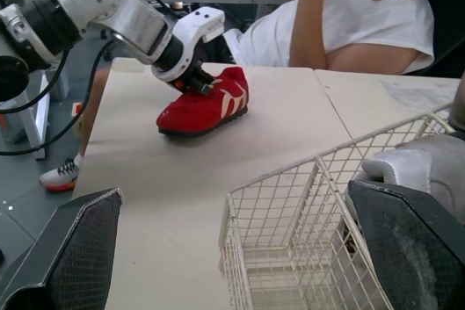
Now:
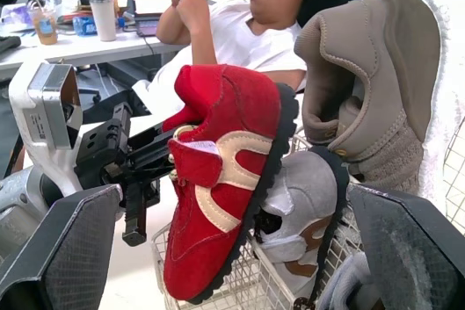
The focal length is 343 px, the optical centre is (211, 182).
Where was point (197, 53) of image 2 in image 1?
[303, 8]
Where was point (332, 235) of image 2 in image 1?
hidden
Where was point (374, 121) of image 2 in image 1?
out of view
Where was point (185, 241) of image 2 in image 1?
moved
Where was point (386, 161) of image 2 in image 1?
out of view
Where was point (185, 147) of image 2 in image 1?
moved
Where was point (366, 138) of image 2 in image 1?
out of view
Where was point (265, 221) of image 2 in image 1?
hidden
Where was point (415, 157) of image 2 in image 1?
out of view
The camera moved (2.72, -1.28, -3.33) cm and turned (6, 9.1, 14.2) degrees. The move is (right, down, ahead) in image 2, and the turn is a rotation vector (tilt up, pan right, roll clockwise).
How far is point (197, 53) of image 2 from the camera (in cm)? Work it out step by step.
In image 1: (303, 8)
Lens distortion: small
Without the rotation = (303, 8) rotated by (-6, -9.1, -14.2) degrees = (206, 44)
Disparity in x = 206 - 197 = 9 px, too small to triangulate
Depth by eye ≈ 95.7 cm
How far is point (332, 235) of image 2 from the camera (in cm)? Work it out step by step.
In image 1: hidden, so can't triangulate
Depth by eye ≈ 25.2 cm
